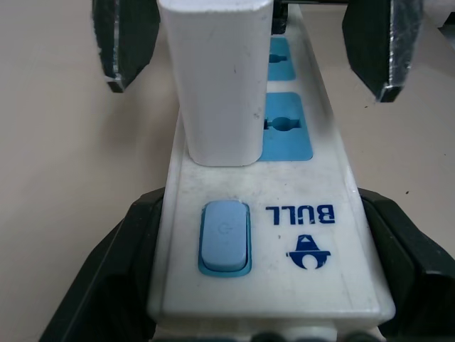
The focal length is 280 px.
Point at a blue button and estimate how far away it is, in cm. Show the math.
Location: (225, 237)
Opposite edges: (223, 201), (223, 271)
Apparent size = 271 - 201 = 70 px
True size ≈ 1.8 cm
Distance from the camera = focal length · true size / apparent size = 280 · 1.8 / 70 = 7.2 cm
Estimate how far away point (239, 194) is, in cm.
8.0
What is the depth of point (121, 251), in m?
0.064
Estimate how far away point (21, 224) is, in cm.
10.6
